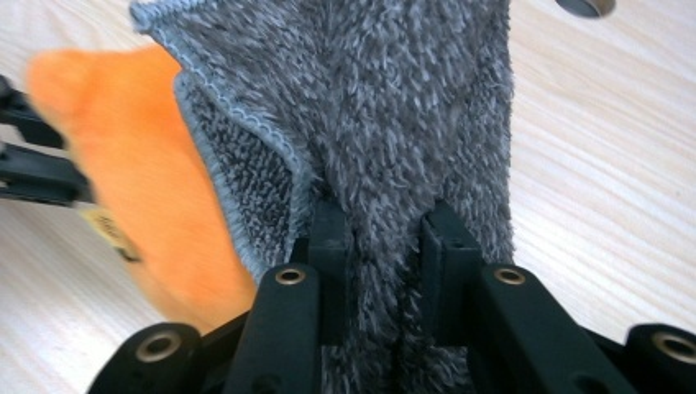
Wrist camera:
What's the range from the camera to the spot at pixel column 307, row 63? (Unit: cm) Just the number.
9.7
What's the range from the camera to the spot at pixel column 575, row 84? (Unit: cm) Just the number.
25.1
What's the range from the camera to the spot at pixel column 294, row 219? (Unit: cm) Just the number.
9.6
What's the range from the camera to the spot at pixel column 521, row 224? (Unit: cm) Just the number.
20.8
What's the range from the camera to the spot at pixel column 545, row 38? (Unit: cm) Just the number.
26.7
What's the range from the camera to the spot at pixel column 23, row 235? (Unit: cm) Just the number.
19.5
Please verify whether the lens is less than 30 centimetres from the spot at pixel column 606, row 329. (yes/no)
yes
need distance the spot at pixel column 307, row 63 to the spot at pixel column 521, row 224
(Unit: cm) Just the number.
16.7
